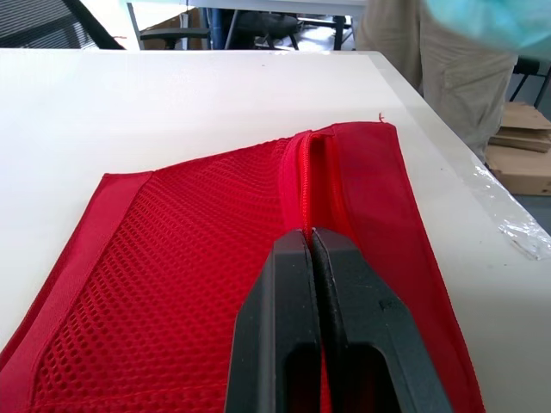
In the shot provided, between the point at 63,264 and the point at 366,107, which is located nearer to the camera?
the point at 63,264

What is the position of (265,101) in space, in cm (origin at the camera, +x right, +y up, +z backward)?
(-1.2, 10.6, -33.9)

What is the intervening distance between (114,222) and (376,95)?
292 mm

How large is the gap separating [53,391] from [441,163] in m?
0.265

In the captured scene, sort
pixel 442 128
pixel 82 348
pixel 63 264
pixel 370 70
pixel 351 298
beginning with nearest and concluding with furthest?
pixel 351 298 < pixel 82 348 < pixel 63 264 < pixel 442 128 < pixel 370 70

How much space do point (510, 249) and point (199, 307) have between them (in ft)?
0.575

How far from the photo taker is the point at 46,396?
11.3cm

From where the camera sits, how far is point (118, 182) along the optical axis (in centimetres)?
21.6

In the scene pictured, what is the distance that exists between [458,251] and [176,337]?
0.156 metres

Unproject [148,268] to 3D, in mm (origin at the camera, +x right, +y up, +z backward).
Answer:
(-57, -27, -149)

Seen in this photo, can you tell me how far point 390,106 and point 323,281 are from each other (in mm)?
308

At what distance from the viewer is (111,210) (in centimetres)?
19.2

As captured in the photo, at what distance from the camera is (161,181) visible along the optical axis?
0.658 feet

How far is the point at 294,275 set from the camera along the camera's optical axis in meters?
0.070

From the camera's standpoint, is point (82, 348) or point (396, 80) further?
point (396, 80)

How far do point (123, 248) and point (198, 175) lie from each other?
0.187ft

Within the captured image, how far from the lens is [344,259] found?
0.242 ft

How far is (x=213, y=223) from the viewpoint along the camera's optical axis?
15.8 centimetres

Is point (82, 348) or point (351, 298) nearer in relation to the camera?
point (351, 298)

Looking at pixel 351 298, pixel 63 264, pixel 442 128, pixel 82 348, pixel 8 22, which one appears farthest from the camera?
pixel 8 22

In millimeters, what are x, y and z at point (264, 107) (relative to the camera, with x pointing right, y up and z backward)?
(-12, 97, -328)

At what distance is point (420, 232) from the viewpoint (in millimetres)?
128

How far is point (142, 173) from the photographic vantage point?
0.215 meters
